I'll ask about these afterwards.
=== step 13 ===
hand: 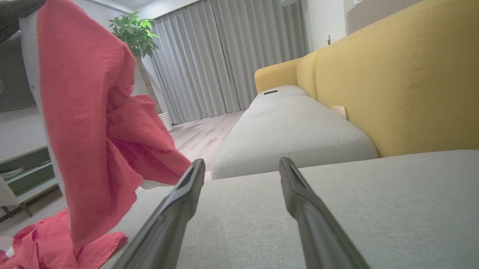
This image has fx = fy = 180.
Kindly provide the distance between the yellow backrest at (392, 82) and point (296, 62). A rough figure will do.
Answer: approximately 2.4 metres
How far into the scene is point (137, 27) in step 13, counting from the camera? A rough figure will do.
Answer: approximately 2.8 metres
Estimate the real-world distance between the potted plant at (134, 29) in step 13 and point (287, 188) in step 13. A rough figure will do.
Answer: approximately 3.7 metres
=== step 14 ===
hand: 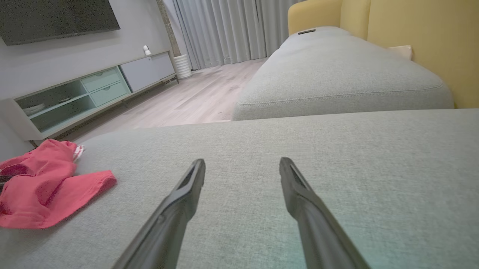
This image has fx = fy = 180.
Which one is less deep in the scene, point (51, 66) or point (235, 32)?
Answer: point (51, 66)
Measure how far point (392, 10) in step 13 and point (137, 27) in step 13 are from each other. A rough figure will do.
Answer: approximately 3.3 metres
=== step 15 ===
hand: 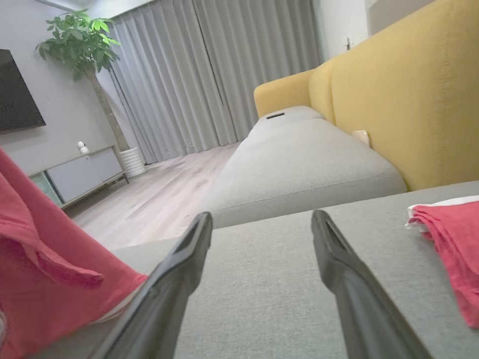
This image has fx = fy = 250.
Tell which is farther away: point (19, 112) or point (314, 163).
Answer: point (19, 112)
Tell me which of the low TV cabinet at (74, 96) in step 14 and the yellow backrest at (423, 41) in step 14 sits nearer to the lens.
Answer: the yellow backrest
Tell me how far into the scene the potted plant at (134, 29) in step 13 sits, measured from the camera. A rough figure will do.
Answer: approximately 2.8 metres
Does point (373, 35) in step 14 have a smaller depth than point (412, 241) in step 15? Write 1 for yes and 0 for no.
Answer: 0
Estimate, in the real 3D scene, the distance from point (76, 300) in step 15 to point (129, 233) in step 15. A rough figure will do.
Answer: approximately 1.5 metres
